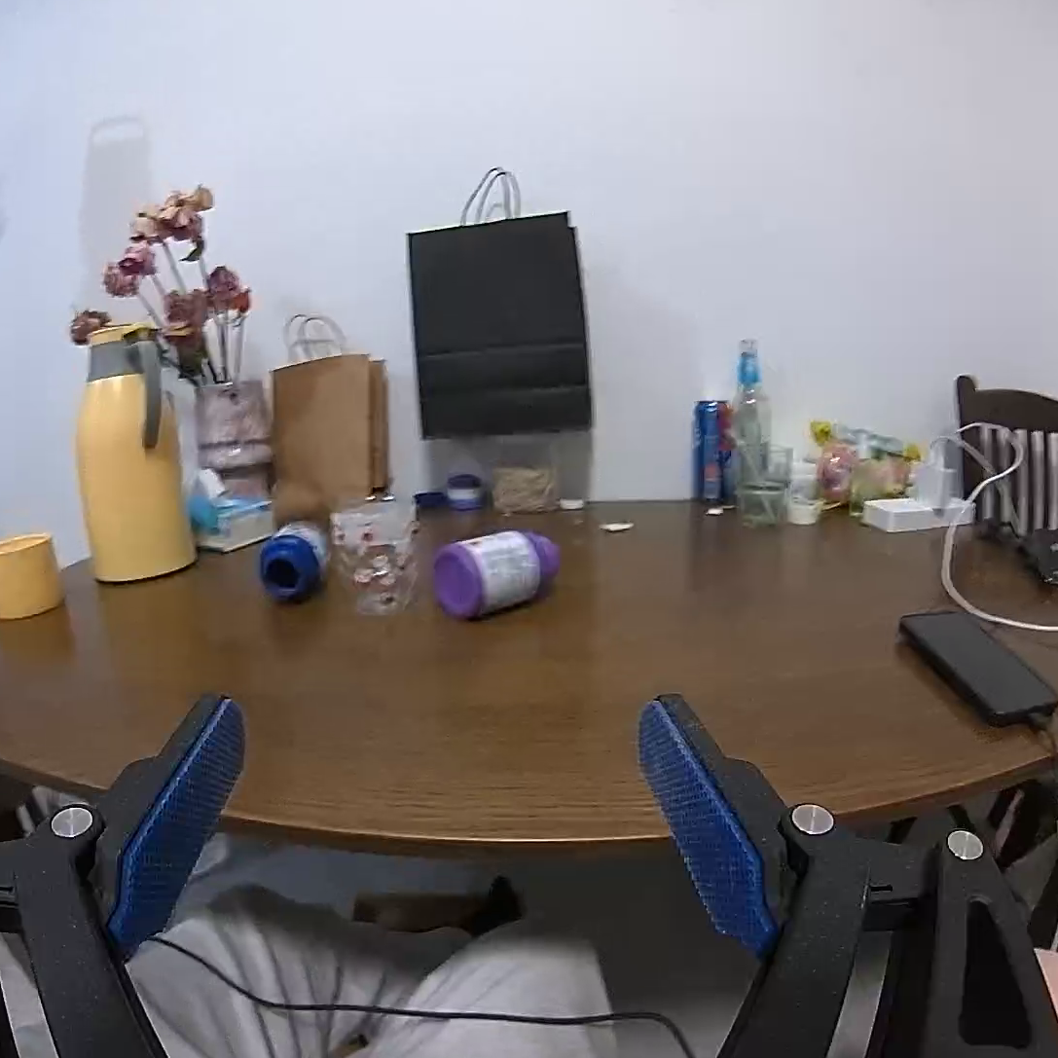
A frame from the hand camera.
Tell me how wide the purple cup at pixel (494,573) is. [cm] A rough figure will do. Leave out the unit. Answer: 6
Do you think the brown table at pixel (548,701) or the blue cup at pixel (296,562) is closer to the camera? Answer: brown table
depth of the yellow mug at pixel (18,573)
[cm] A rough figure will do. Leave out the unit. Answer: 53
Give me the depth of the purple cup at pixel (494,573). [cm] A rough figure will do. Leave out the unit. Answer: 47
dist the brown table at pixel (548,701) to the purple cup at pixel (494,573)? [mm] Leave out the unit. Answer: 140
